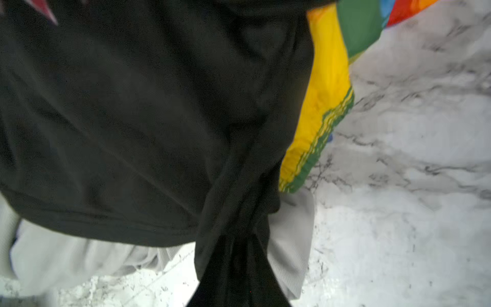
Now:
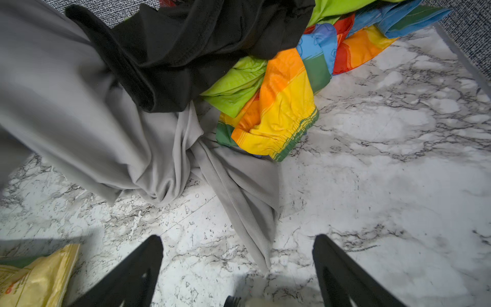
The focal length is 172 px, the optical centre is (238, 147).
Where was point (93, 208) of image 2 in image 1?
hidden
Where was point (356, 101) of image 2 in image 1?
[422, 86]
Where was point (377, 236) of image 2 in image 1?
out of view
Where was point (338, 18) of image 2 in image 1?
out of view
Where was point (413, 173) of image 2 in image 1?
out of view
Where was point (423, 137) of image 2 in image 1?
out of view
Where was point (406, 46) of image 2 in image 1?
out of view
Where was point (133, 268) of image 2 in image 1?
on the gripper
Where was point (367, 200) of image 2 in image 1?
[427, 270]
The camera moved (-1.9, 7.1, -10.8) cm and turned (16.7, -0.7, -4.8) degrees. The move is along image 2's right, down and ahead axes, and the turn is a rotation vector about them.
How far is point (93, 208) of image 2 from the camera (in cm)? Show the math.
Same point in image 1: hidden, so can't triangulate
Depth ≈ 27.8 cm
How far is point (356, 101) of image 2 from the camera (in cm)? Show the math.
Same point in image 1: (422, 86)
Lens distortion: small
Without the rotation = (422, 86) rotated by (-16.7, 0.7, 4.8) degrees = (420, 153)
Parallax in x = 420 - 356 = 64 px
Pixels from centre = 420 - 238 = 182 px
Depth = (focal length · move right - pixels from centre · move ahead) / parallax = (172 · (-1.9) - 182 · (-10.8)) / 64 = (-326.8 - (-1965.6)) / 64 = 1638.8 / 64 = 25.6 cm
